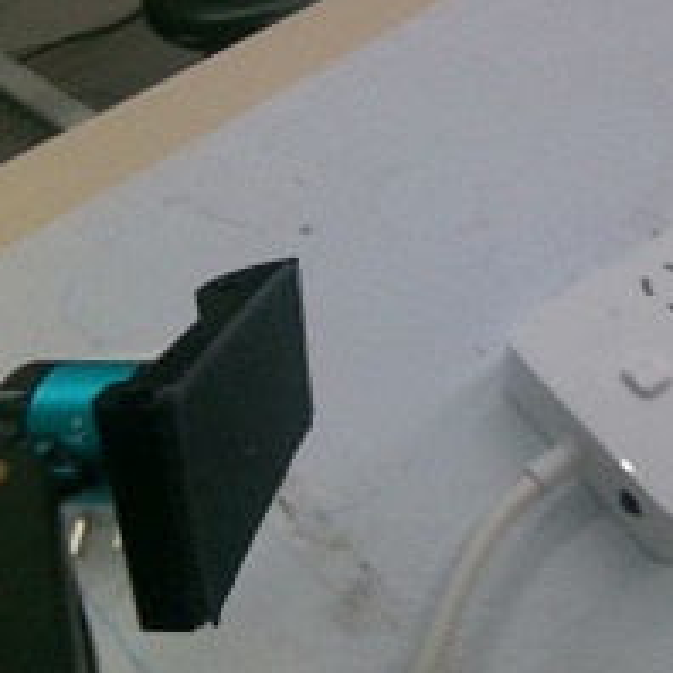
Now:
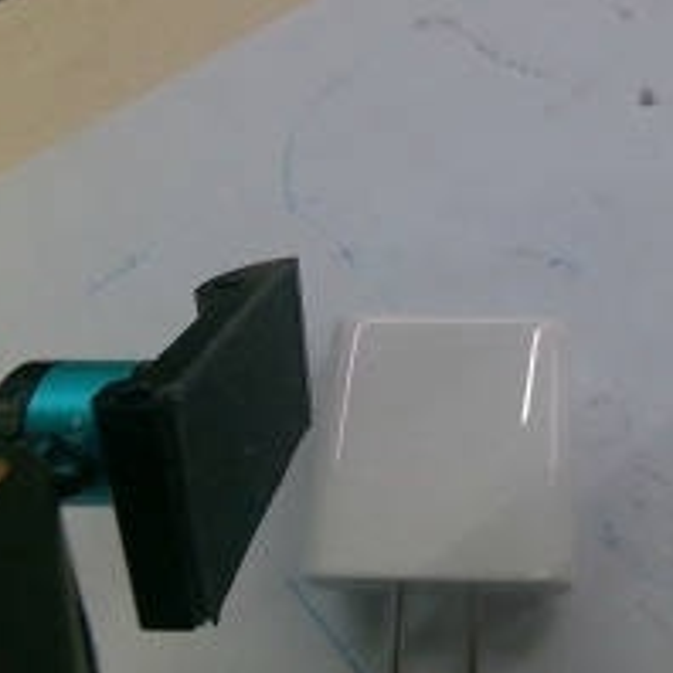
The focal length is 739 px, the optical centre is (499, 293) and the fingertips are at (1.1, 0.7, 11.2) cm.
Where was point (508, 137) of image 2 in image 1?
[211, 263]
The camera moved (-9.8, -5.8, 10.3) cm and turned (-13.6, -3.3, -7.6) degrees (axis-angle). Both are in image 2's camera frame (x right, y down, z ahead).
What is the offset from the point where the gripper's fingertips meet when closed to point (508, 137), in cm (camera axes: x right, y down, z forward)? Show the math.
Match in image 1: (211, 263)
Lens distortion: small
Without the rotation = (211, 263) rotated by (13.6, 3.3, 7.6) degrees = (266, 48)
Parallax in x = 266 − 508 = -242 px
Pixels from centre = 266 − 499 = -233 px
Depth = (focal length × move right − pixels from centre × move ahead) ÷ parallax = (739 × (-9.8) − (-233) × 10.3) ÷ (-242) = (-7242.2 − (-2399.9)) ÷ (-242) = -4842.3 ÷ (-242) = 20.0 cm
Right of the camera = (x − centre x) × depth ÷ focal length = (508 − 499) × 20.0 ÷ 739 = 0.2 cm
Down from the camera = (y − centre y) × depth ÷ focal length = (137 − 293) × 20.0 ÷ 739 = -4.2 cm
Offset = (right, down, depth) − fingertips = (0.2, -4.2, 20.0) − (1.1, 0.7, 11.2) = (-0.9, -4.9, 8.8) cm
If I closed now, would that point be between the fingertips? no
